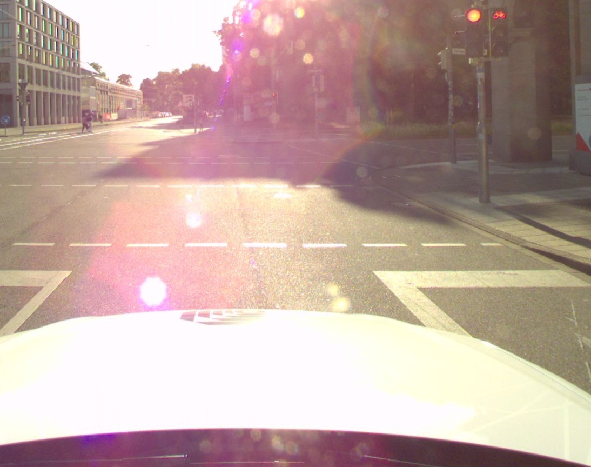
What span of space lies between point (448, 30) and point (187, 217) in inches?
1594

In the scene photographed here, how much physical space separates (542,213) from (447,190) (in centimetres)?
253

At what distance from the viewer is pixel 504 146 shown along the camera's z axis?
48.3ft

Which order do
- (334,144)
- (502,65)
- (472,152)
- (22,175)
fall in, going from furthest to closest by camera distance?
(334,144)
(472,152)
(502,65)
(22,175)

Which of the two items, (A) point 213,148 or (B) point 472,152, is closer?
(B) point 472,152

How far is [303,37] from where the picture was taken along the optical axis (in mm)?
44913

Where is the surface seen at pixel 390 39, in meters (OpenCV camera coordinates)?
(7.53, -15.17, 41.31)

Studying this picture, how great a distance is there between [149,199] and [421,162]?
31.3 feet

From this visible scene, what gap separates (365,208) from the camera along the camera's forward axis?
9.00 m

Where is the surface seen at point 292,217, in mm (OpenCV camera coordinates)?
(-84, -246, 8036)

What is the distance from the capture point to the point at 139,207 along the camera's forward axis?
8672 mm

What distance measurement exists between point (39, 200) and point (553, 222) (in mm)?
8037

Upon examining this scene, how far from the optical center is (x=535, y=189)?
394 inches

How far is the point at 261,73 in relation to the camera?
45799 millimetres

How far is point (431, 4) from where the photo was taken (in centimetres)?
4688

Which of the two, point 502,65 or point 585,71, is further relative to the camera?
point 502,65

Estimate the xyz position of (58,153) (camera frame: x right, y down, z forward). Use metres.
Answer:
(-9.33, -2.94, 19.36)

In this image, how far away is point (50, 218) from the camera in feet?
24.9

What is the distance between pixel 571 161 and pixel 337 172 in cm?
511

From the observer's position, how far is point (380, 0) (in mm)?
41037

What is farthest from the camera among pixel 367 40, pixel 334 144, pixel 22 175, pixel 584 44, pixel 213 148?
pixel 367 40

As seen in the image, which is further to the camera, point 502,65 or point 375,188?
point 502,65

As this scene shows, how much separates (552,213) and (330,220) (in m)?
3.08
